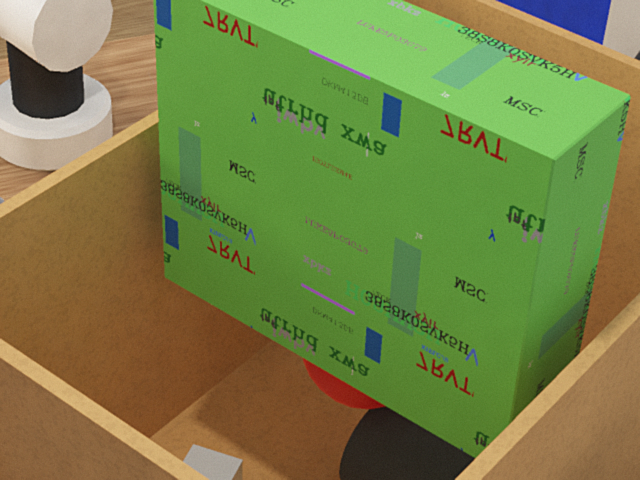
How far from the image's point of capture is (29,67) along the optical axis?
1.011 meters

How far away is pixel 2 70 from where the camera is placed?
114.7cm

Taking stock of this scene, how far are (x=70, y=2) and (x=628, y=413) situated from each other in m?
0.492

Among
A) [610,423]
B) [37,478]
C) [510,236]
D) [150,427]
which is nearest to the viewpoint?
[510,236]

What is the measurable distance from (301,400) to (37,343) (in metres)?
0.208

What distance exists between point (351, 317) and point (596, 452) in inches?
5.06

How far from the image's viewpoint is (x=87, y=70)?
1.153 m

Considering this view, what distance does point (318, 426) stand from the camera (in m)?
0.863

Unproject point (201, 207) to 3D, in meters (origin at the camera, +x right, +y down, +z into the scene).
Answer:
(-0.057, -0.016, 0.704)

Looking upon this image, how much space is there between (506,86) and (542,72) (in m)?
0.020

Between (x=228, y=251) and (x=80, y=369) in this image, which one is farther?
(x=80, y=369)

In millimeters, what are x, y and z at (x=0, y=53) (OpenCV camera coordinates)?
(-579, -338, 2632)

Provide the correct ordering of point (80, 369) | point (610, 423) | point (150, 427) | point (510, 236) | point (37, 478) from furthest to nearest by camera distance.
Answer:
point (150, 427), point (80, 369), point (610, 423), point (37, 478), point (510, 236)

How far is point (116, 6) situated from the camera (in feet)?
9.111

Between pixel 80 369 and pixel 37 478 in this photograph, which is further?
pixel 80 369

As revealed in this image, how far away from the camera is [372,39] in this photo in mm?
611

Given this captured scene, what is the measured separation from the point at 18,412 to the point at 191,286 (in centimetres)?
15.9

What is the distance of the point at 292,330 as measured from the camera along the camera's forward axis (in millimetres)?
704

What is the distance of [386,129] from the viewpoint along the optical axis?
0.596m

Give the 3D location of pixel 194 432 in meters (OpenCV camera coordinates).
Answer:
(-0.074, 0.113, 0.855)

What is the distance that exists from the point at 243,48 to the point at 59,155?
43.7 cm

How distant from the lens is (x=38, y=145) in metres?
1.030
